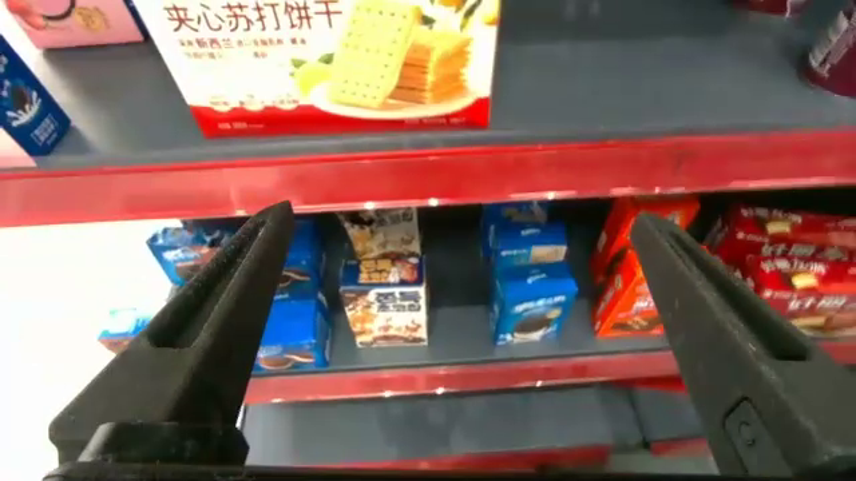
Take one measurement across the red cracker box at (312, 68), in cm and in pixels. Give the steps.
Physical size ≈ 20.5 cm
Endpoints: (170, 68), (492, 68)
Size in pixels = 492 − 170 = 322 px
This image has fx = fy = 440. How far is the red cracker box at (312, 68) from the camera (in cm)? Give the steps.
Depth = focal length × physical size ÷ size in pixels = 440 × 20.5 ÷ 322 = 28.0 cm
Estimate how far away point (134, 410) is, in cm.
6.8
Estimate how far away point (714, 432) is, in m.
0.090
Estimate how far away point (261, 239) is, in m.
0.109
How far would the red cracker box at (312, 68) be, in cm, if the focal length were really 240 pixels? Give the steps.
Depth = focal length × physical size ÷ size in pixels = 240 × 20.5 ÷ 322 = 15.3 cm
